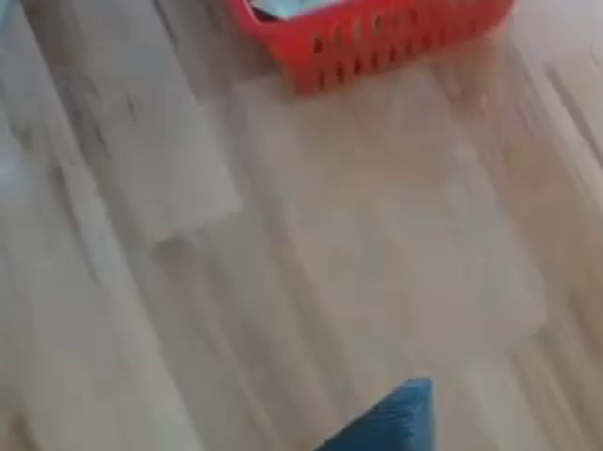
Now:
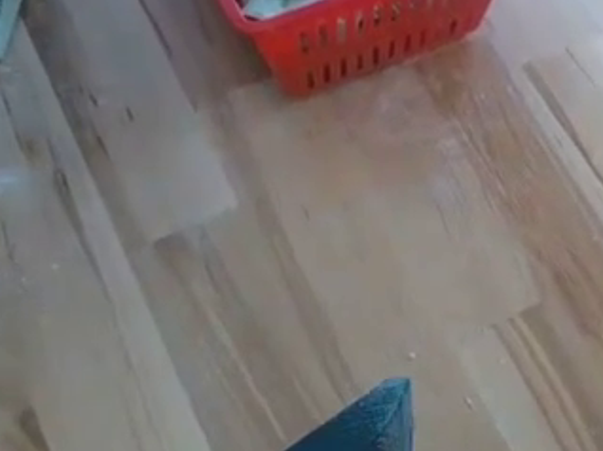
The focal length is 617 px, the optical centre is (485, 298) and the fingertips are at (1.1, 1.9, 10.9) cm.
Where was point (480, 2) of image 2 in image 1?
[504, 2]
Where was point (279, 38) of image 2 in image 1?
[291, 40]
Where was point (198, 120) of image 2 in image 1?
[203, 114]
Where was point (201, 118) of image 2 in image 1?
[206, 112]
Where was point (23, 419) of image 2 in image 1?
[18, 425]
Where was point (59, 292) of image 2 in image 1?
[55, 293]
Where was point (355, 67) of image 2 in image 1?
[369, 65]
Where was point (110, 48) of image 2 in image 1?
[111, 31]
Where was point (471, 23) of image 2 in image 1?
[493, 21]
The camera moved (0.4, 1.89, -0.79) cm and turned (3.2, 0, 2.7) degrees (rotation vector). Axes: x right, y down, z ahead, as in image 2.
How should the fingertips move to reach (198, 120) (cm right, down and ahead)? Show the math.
Match in image 1: (203, 114)
Lens distortion: small
With the camera's turn undone = (203, 114) rotated by (-3.2, 0, -2.7) degrees = (200, 164)
Parallax in y = 164 − 120 = 44 px
Pixels from centre = 164 − 298 = -134 px
Depth = (focal length × move down − pixels from centre × move ahead) / parallax = (617 × 1.89 − (-134) × (-0.79)) / 44 = (1166.13 − 105.86) / 44 = 1060.27 / 44 = 24.1 cm
Right of the camera = (x − centre x) × depth / focal length = (198 − 485) × 24.1 / 617 = -11.2 cm
Down from the camera = (y − centre y) × depth / focal length = (120 − 298) × 24.1 / 617 = -7.0 cm
From the fingertips = (right, down, depth) − fingertips = (-11.2, -7.0, 24.1) − (1.1, 1.9, 10.9) = (-12.3, -8.9, 13.2) cm
Between the fingers? no
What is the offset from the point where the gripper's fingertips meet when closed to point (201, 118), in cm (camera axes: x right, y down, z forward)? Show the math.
Match in image 1: (206, 112)
Lens distortion: small
With the camera's turn undone = (206, 112) rotated by (-3.2, 0, -2.7) degrees = (203, 162)
Parallax in y = 162 − 118 = 44 px
Pixels from centre = 162 − 298 = -136 px
Depth = (focal length × move down − pixels from centre × move ahead) / parallax = (617 × 1.89 − (-136) × (-0.79)) / 44 = (1166.13 − 107.44) / 44 = 1058.69 / 44 = 24.1 cm
Right of the camera = (x − centre x) × depth / focal length = (201 − 485) × 24.1 / 617 = -11.1 cm
Down from the camera = (y − centre y) × depth / focal length = (118 − 298) × 24.1 / 617 = -7.0 cm
From the fingertips = (right, down, depth) − fingertips = (-11.1, -7.0, 24.1) − (1.1, 1.9, 10.9) = (-12.2, -8.9, 13.2) cm
Between the fingers? no
